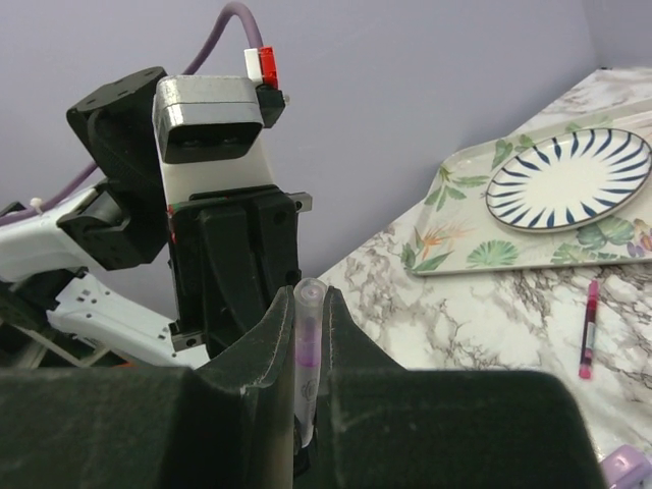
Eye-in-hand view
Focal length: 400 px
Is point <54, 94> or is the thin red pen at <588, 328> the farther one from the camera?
point <54, 94>
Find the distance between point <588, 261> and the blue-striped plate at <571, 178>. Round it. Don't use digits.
sixteen centimetres
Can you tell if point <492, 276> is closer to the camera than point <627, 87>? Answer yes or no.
yes
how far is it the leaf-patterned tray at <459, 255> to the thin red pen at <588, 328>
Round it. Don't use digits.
twenty-one centimetres
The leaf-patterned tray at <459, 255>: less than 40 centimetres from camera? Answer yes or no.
no
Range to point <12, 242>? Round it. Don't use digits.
thirty-seven centimetres
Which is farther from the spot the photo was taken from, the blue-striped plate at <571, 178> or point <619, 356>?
the blue-striped plate at <571, 178>
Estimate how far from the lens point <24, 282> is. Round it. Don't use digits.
forty-four centimetres
